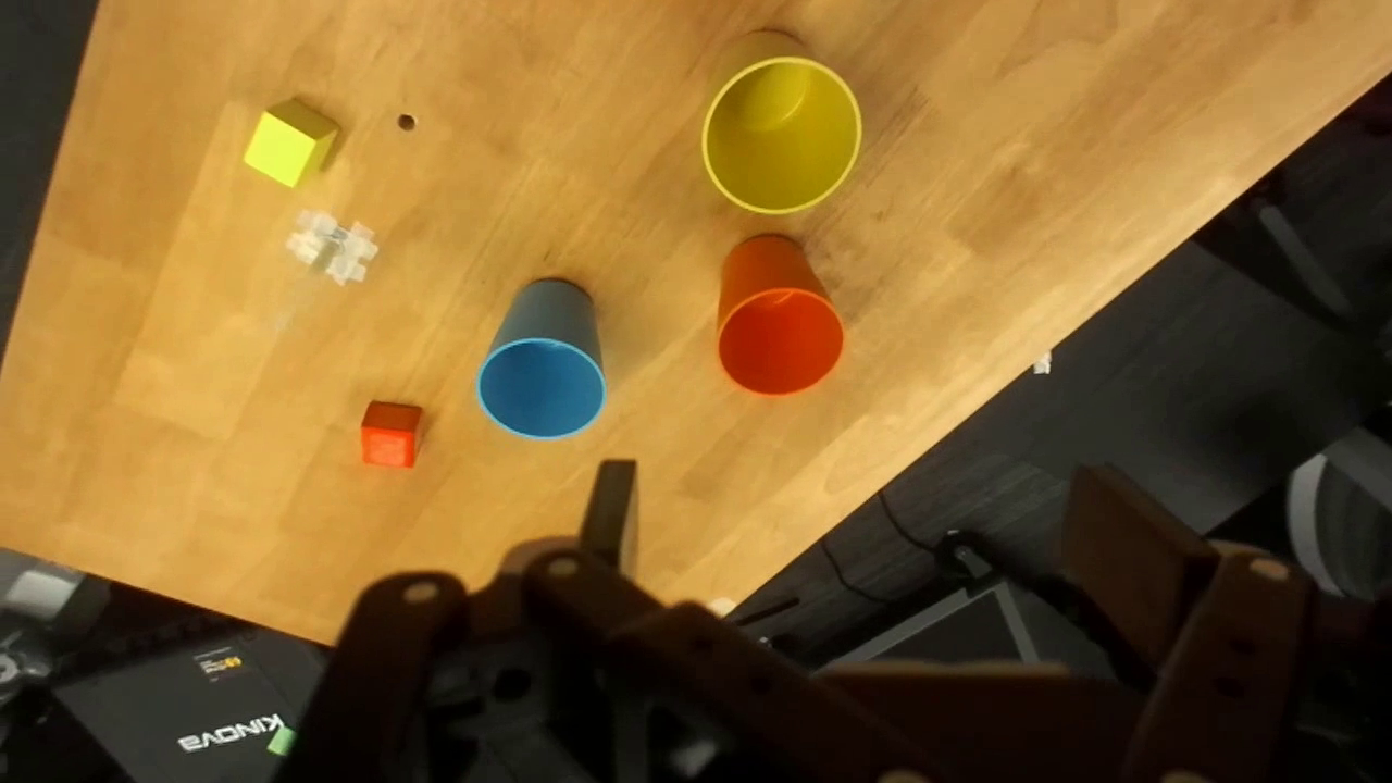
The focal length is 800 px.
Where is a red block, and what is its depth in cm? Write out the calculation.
Pixel: (389, 432)
Opposite edges: (386, 467), (393, 403)
Span in pixels = √((393 − 386)² + (467 − 403)²) = 64 px
Actual span ≈ 4.7 cm
Distance = focal length × actual span / span in pixels = 800 × 4.7 / 64 = 58.8 cm
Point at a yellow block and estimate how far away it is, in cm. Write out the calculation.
Pixel: (290, 141)
Opposite edges: (270, 179), (309, 107)
Span in pixels = √((309 − 270)² + (179 − 107)²) = 82 px
Actual span ≈ 4.5 cm
Distance = focal length × actual span / span in pixels = 800 × 4.5 / 82 = 43.9 cm
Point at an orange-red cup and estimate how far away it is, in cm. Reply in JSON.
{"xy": [780, 339], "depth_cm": 51.1}
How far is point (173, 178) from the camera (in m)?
0.468
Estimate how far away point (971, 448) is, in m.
1.599
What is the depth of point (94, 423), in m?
0.582
